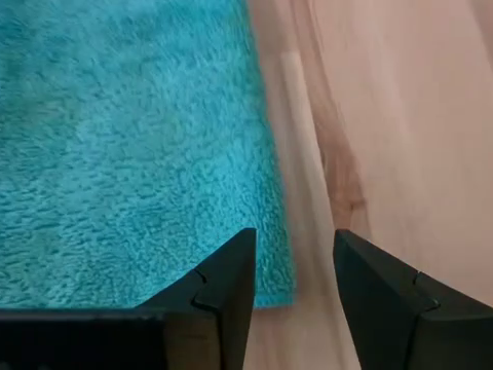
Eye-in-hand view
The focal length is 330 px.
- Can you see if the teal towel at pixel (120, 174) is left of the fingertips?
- Yep.
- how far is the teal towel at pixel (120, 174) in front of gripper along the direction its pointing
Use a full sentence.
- The approach-axis offset between the TCP and the teal towel at pixel (120, 174) is 45 millimeters.
